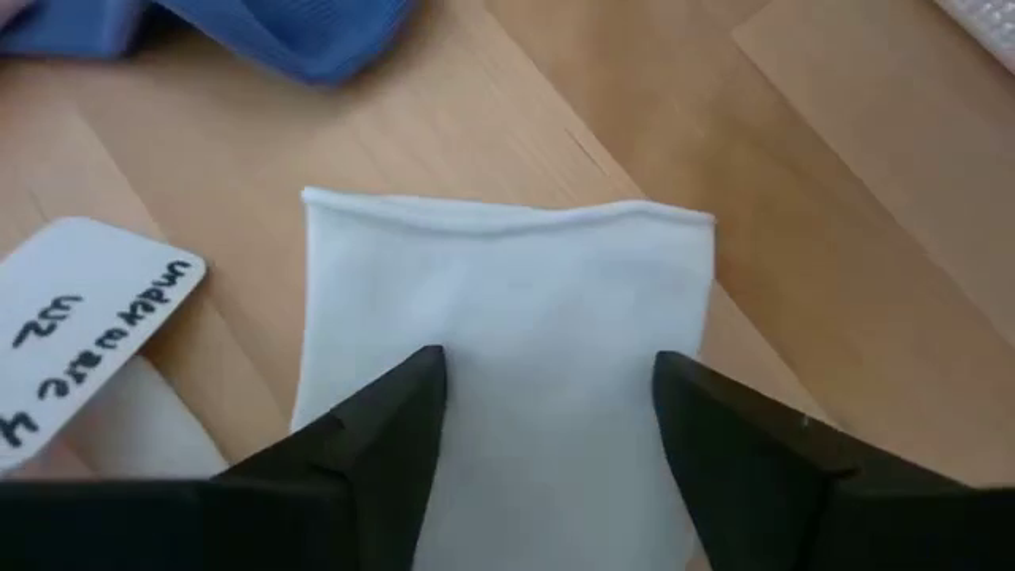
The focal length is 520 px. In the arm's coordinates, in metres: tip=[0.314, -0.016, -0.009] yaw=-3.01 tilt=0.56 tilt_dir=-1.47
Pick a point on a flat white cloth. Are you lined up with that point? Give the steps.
Flat white cloth: at (508, 302)
Going straight down, the gripper lands at: (551, 372)
Error right in the image ≈ -0.009 m
Error up in the image ≈ 0.016 m
Image right, in the arm's axes = (cos(yaw), sin(yaw)) = (cos(-3.01), sin(-3.01)) = (-0.991, -0.131)
Image up, in the arm's axes = (-sin(yaw), cos(yaw)) = (0.131, -0.991)
Move = error right × image right + error up × image up = -0.009 × (-0.991, -0.131) + 0.016 × (0.131, -0.991) = (0.011, -0.015) m
Target = tip + move = (0.314, -0.016) + (0.011, -0.015) = (0.325, -0.031) m
Distance to move = √(0.011² + (-0.015)²) = 0.019 m
Lined up (within 0.02 m)? 0.019 < 0.02, so yes
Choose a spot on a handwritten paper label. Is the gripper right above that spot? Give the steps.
Handwritten paper label: at (95, 332)
Going straight down, the gripper lands at: (551, 372)
Error right in the image ≈ -0.092 m
Error up in the image ≈ 0.007 m
Image right, in the arm's axes = (cos(yaw), sin(yaw)) = (cos(-3.01), sin(-3.01)) = (-0.991, -0.131)
Image up, in the arm's axes = (-sin(yaw), cos(yaw)) = (0.131, -0.991)
Move = error right × image right + error up × image up = -0.092 × (-0.991, -0.131) + 0.007 × (0.131, -0.991) = (0.092, 0.005) m
Target = tip + move = (0.314, -0.016) + (0.092, 0.005) = (0.406, -0.011) m
Distance to move = √(0.092² + 0.005²) = 0.092 m
Lined up (within 0.02 m)? 0.092 ≥ 0.02, so no
